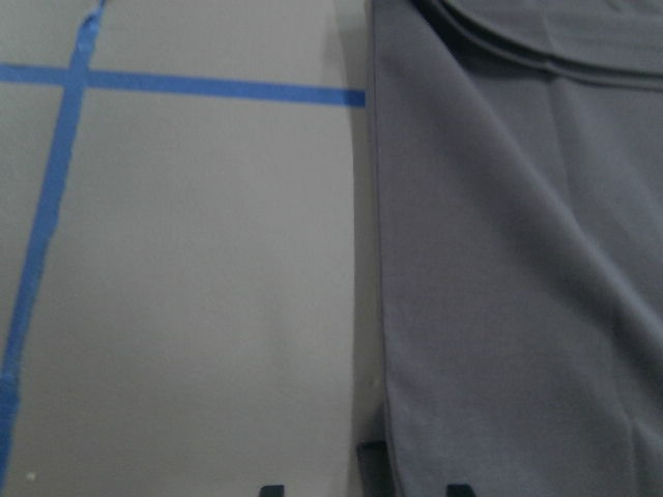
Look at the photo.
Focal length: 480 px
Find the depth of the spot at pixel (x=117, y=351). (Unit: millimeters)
Somewhere near 193mm.

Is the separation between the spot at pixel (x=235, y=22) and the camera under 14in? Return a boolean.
true

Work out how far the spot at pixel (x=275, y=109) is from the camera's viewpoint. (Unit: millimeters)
About 234mm from the camera.

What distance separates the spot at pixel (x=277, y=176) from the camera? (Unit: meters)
Roughly 0.223m.

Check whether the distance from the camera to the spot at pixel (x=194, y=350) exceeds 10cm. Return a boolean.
true

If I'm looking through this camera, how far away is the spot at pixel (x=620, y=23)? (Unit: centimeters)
It's about 26.8cm away.

